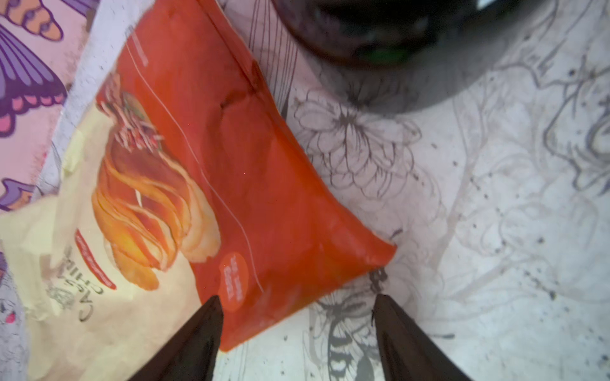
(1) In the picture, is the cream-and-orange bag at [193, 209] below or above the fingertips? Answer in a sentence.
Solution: In the picture, the cream-and-orange bag at [193, 209] is above the fingertips.
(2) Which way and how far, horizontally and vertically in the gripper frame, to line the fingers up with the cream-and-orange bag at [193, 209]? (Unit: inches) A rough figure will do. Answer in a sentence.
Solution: Aligning the claw with the cream-and-orange bag at [193, 209] in the end effector's frame takes 2 inches to the left and 1 inch up.
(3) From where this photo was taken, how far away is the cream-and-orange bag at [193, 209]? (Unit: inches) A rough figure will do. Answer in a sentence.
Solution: The camera's distance to the cream-and-orange bag comes out to 5 inches.
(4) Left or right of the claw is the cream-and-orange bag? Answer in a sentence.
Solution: Relative to the end effector, the cream-and-orange bag falls on the left.
